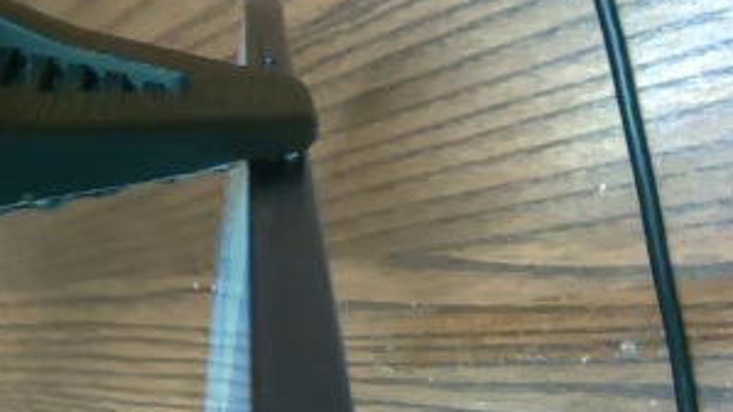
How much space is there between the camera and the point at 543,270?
22.4cm

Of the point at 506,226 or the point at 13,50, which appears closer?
the point at 13,50

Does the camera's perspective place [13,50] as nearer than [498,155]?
Yes

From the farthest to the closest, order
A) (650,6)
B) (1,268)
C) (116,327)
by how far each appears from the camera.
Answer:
(1,268) → (116,327) → (650,6)

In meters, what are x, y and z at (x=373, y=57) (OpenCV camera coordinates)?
(0.002, -0.045, 0.242)

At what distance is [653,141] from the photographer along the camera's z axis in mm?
212

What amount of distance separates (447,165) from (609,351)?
2.60 inches

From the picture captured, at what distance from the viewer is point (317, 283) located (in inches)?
3.09

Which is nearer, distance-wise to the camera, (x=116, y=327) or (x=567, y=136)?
(x=567, y=136)

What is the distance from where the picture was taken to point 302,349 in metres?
0.071

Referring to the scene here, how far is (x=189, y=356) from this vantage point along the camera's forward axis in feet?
0.899

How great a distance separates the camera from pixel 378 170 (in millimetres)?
243

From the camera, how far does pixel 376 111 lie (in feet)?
0.795

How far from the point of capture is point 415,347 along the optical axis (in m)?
0.240

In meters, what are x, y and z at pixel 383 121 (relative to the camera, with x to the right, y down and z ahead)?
(0.004, -0.025, 0.242)

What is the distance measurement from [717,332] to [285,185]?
0.502 feet

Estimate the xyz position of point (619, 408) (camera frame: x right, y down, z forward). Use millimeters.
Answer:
(65, 53, 217)

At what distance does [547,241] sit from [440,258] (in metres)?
0.031

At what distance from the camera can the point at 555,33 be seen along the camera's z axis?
0.221 metres

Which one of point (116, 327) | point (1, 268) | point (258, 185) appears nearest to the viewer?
point (258, 185)

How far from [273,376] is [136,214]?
228 mm

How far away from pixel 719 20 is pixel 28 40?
0.170 meters
